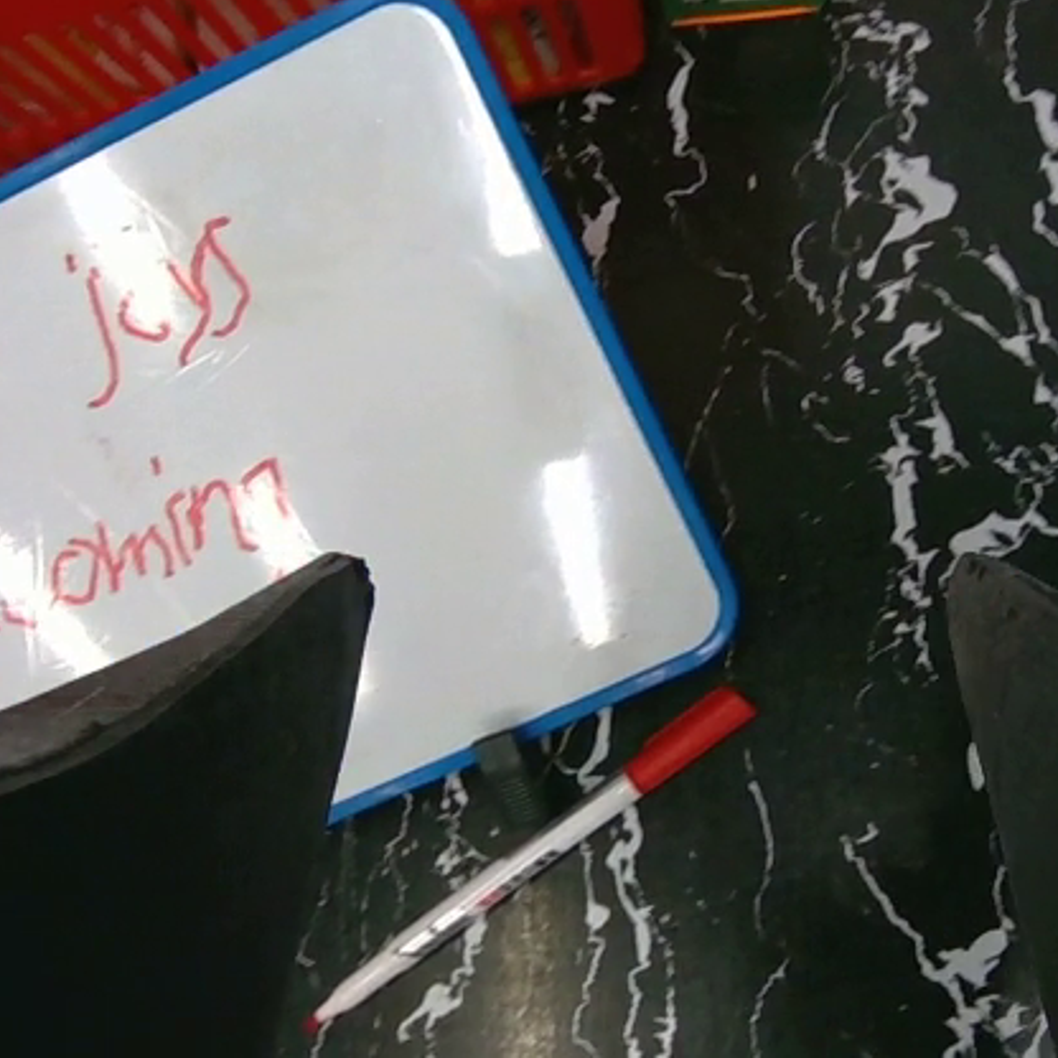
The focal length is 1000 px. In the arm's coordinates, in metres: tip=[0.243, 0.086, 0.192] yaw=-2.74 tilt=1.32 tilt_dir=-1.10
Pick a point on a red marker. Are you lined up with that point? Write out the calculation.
Red marker: at (723, 713)
Going straight down, the gripper lands at: (824, 764)
Gap right in the image ≈ -0.030 m
Gap up in the image ≈ 0.015 m
Image right, in the arm's axes = (cos(yaw), sin(yaw)) = (cos(-2.74), sin(-2.74)) = (-0.920, -0.391)
Image up, in the arm's axes = (-sin(yaw), cos(yaw)) = (0.391, -0.920)
Move = gap right × image right + gap up × image up = -0.030 × (-0.920, -0.391) + 0.015 × (0.391, -0.920) = (0.033, -0.002) m
Target = tip + move = (0.243, 0.086) + (0.033, -0.002) = (0.276, 0.084) m
Length of the move = √(0.033² + (-0.002)²) = 0.033 m
Lined up (within 0.02 m)? 0.033 ≥ 0.02, so no
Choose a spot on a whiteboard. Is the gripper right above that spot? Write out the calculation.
Whiteboard: at (283, 321)
Going straight down, the gripper lands at: (824, 764)
Gap right in the image ≈ -0.130 m
Gap up in the image ≈ 0.109 m
Image right, in the arm's axes = (cos(yaw), sin(yaw)) = (cos(-2.74), sin(-2.74)) = (-0.920, -0.391)
Image up, in the arm's axes = (-sin(yaw), cos(yaw)) = (0.391, -0.920)
Move = gap right × image right + gap up × image up = -0.130 × (-0.920, -0.391) + 0.109 × (0.391, -0.920) = (0.162, -0.049) m
Target = tip + move = (0.243, 0.086) + (0.162, -0.049) = (0.405, 0.037) m
Length of the move = √(0.162² + (-0.049)²) = 0.169 m
Lined up (within 0.02 m)? 0.169 ≥ 0.02, so no
